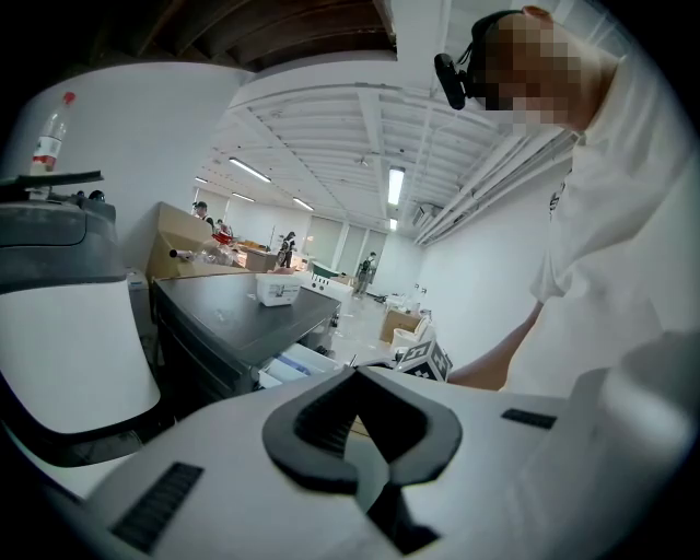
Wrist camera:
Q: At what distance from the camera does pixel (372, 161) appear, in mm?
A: 1990
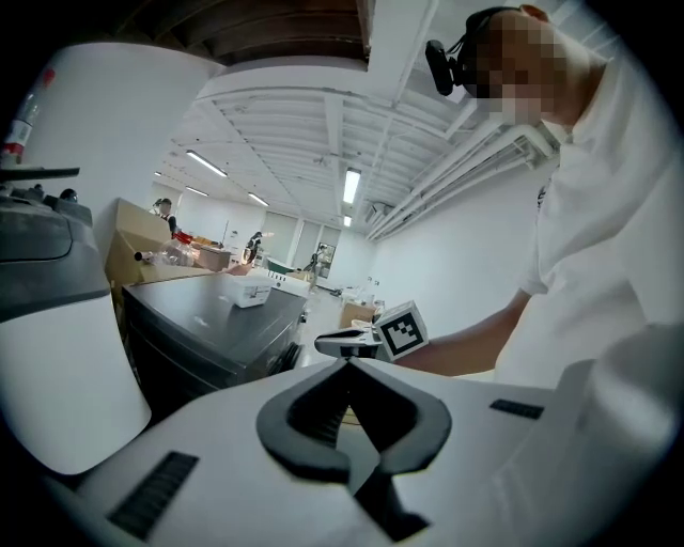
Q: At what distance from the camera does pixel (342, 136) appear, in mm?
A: 1644
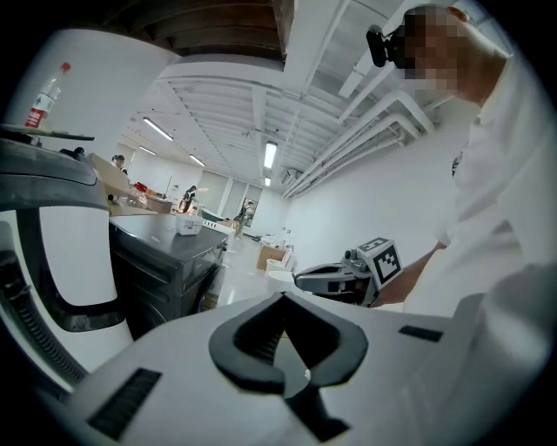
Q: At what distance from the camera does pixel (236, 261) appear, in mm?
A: 3123
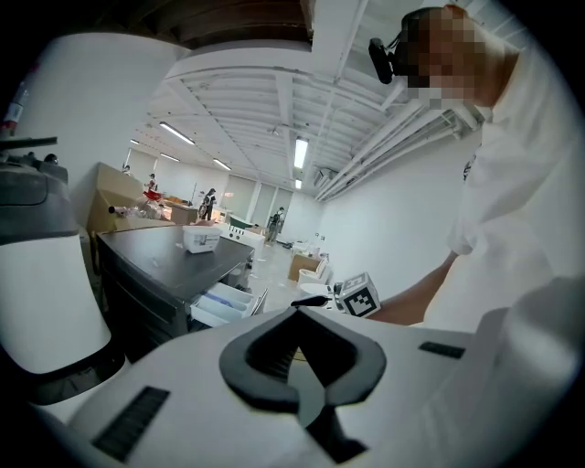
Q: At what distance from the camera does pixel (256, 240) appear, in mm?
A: 3438
